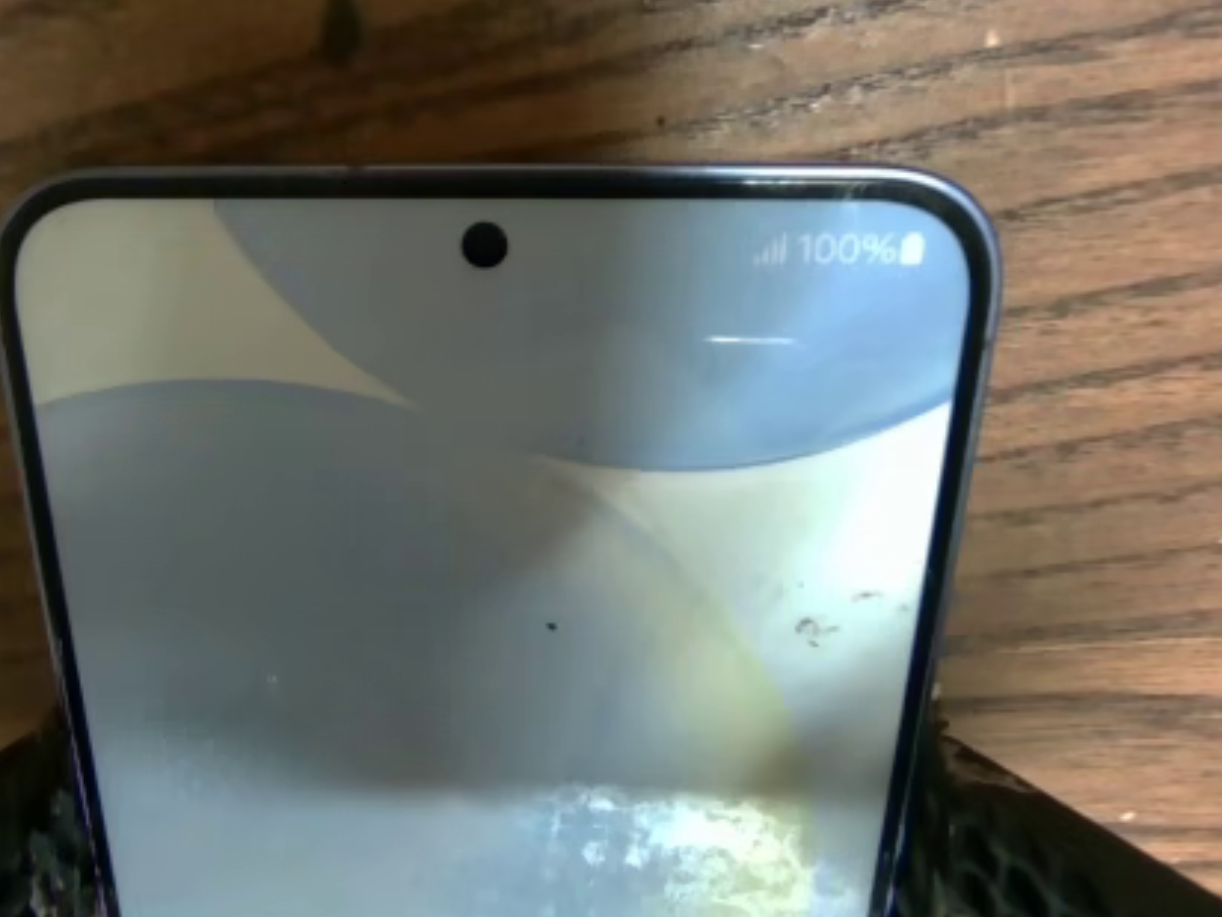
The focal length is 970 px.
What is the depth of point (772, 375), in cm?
7.5
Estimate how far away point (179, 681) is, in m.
0.085
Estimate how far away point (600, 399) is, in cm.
7.6
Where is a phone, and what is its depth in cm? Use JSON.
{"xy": [493, 434], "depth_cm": 7.7}
